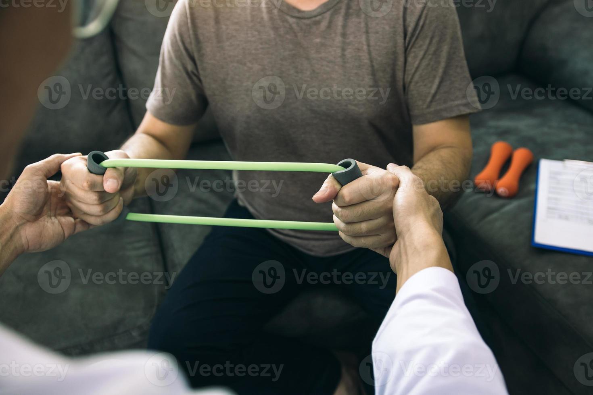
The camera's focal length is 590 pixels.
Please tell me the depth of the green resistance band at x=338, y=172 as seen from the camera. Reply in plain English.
Relative to the camera, the green resistance band at x=338, y=172 sits at a depth of 83.1 centimetres.

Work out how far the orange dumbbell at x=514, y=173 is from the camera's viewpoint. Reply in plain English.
The orange dumbbell at x=514, y=173 sits 130.0 centimetres from the camera.

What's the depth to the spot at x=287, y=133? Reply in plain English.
In this image, the depth of the spot at x=287, y=133 is roughly 108.2 centimetres.

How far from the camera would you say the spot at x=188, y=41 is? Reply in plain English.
The camera sees the spot at x=188, y=41 at a depth of 106.0 centimetres.

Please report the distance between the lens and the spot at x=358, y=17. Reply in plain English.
The range from the camera to the spot at x=358, y=17 is 101.2 centimetres.

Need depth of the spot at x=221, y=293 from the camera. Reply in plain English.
Measured from the camera, the spot at x=221, y=293 is 108.5 centimetres away.

